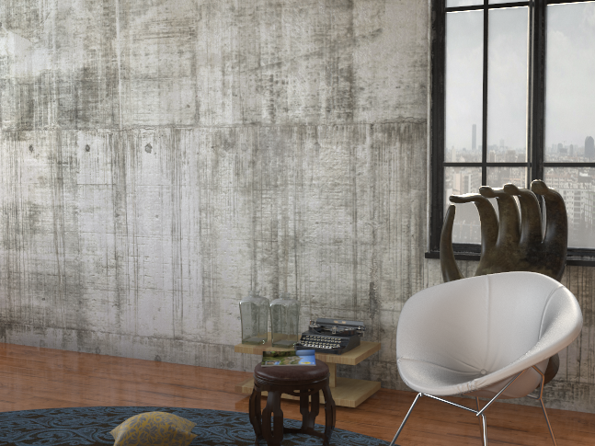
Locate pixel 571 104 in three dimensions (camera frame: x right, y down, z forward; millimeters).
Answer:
(1746, -756, 5136)

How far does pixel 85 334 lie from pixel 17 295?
0.78 meters

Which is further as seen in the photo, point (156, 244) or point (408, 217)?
point (156, 244)

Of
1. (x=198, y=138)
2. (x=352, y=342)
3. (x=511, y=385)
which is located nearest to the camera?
(x=511, y=385)

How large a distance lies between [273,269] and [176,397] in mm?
1160

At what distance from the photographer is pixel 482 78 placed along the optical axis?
537cm

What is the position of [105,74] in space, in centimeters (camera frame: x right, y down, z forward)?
(-154, -119, 657)

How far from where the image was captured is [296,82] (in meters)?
5.84

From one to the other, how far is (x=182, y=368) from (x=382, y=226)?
6.42ft

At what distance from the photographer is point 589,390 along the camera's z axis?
202 inches

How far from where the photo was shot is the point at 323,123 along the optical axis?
5778mm

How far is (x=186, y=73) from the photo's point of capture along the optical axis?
624cm

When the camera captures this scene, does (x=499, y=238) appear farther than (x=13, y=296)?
No

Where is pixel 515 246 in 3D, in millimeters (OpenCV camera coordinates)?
(1296, 142, 4814)

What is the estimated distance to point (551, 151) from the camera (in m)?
5.21

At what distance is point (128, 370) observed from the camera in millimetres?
6287

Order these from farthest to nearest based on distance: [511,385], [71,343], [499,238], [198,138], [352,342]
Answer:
[71,343]
[198,138]
[352,342]
[499,238]
[511,385]

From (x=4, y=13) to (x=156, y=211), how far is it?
225 cm

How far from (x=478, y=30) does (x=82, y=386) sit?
3.69 m

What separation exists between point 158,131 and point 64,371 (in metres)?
1.97

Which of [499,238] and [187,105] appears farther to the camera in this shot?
[187,105]

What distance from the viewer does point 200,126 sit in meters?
6.22

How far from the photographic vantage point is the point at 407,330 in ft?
13.6
